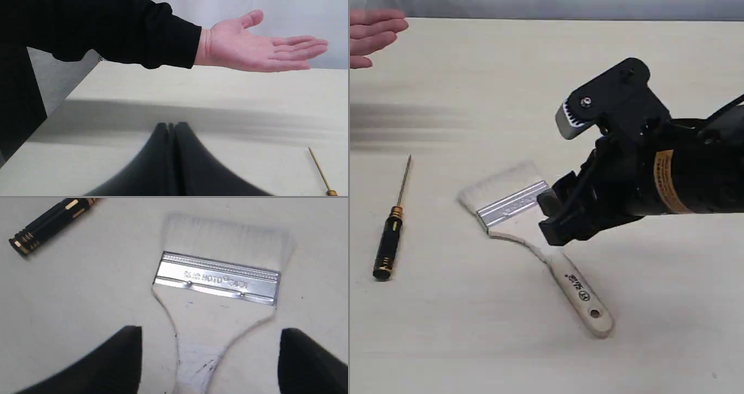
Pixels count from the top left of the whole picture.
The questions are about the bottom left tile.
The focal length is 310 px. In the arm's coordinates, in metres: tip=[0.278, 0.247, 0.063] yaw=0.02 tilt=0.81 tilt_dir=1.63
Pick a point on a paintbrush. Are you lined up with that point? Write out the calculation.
Paintbrush: at (219, 303)
Where the gripper would land if lowered straight down: (214, 380)
Error right in the picture ≈ 0.003 m
Error up in the picture ≈ 0.056 m
Picture right, in the arm's axes = (cos(yaw), sin(yaw)) = (cos(0.02), sin(0.02)) = (1.000, 0.020)
Picture up, in the arm's axes = (-sin(yaw), cos(yaw)) = (-0.020, 1.000)
Move = error right × picture right + error up × picture up = 0.003 × (1.000, 0.020) + 0.056 × (-0.020, 1.000) = (0.002, 0.056) m
Goal = tip + move = (0.278, 0.247) + (0.002, 0.056) = (0.280, 0.303) m
Length of the move = √(0.002² + 0.056²) = 0.056 m
Lined up (within 0.02 m)? 0.056 ≥ 0.02, so no
